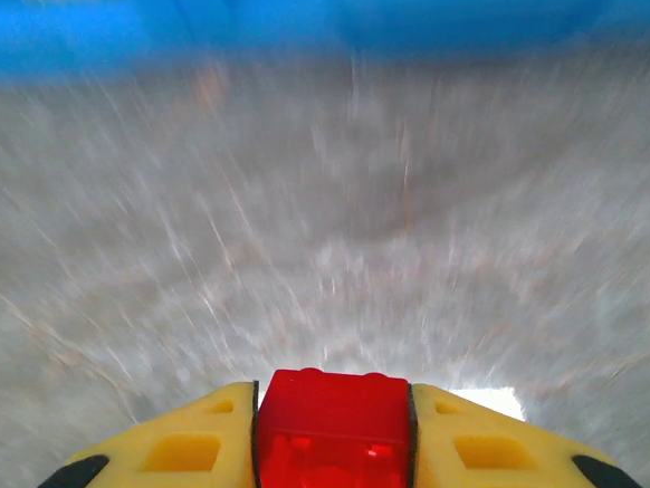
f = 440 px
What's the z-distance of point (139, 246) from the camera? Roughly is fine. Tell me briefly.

8 inches from the camera.

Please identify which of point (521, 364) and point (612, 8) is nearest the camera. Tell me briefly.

Point (612, 8) sits closer.

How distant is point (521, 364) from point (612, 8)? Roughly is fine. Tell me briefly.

My estimate is 5 inches.

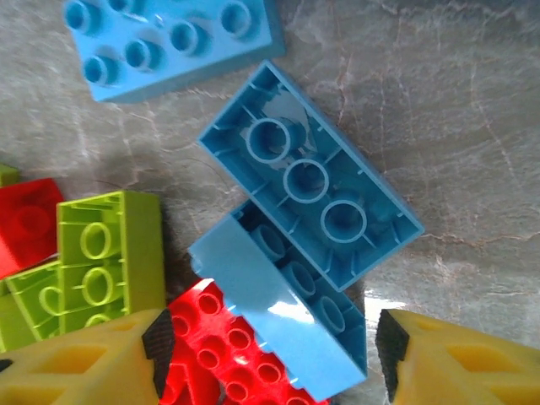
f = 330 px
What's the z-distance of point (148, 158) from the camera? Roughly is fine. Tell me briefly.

5 inches from the camera.

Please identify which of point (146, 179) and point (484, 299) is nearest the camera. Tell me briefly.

Point (484, 299) sits closer.

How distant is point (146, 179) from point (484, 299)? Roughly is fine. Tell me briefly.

My estimate is 5 inches.

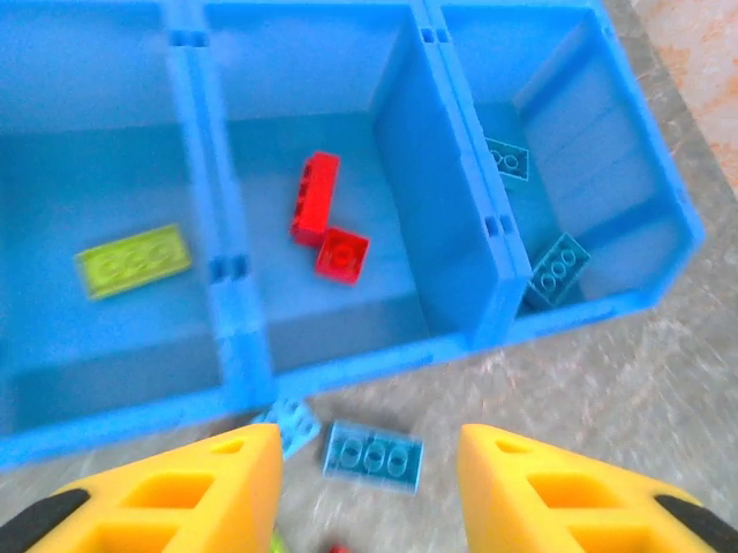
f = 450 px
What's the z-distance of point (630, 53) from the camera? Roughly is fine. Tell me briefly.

20 inches from the camera.

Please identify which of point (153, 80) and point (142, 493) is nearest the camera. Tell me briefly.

Point (142, 493) sits closer.

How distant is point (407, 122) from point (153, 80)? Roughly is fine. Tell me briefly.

My estimate is 7 inches.

